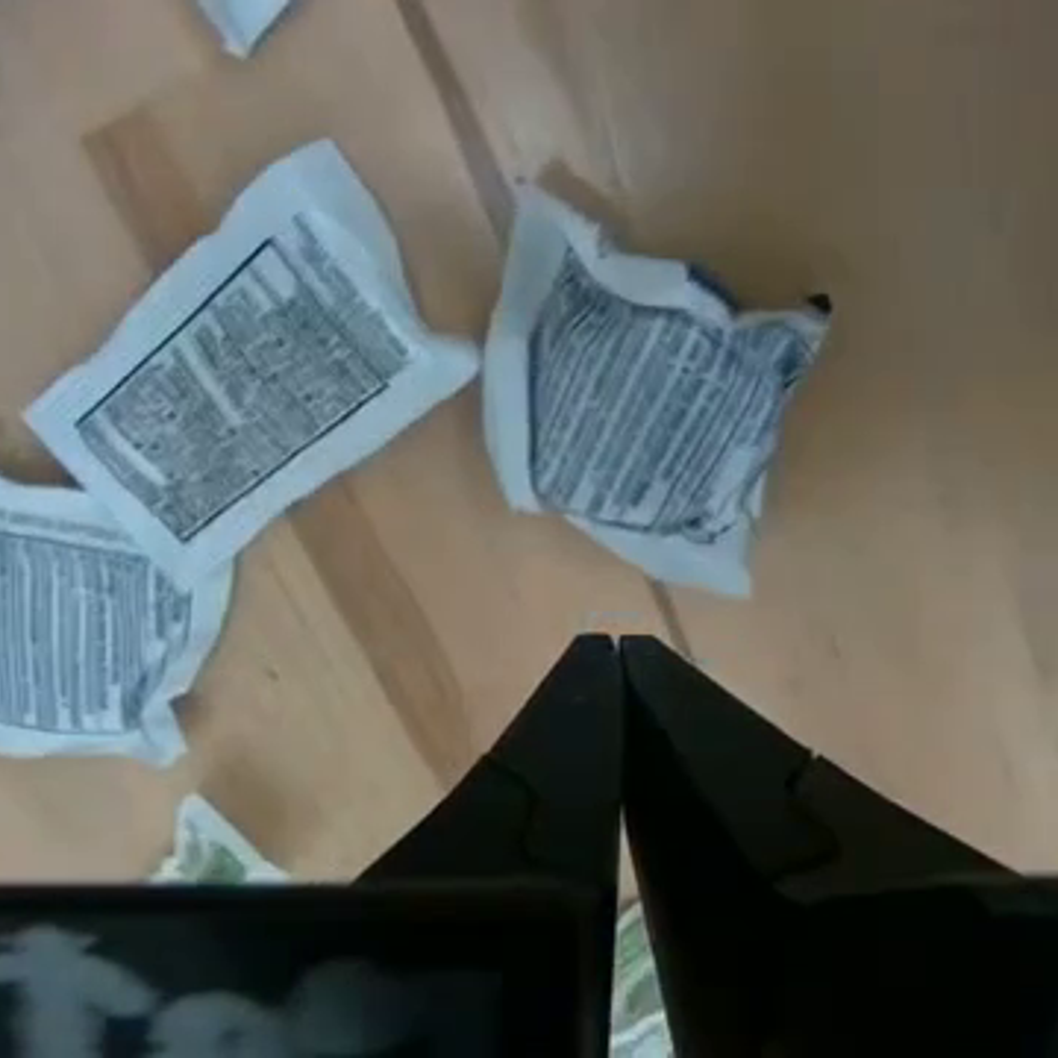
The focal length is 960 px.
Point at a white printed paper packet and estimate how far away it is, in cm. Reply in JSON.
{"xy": [265, 368], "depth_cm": 12.3}
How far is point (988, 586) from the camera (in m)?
0.130
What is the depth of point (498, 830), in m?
0.063
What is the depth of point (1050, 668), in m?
0.134
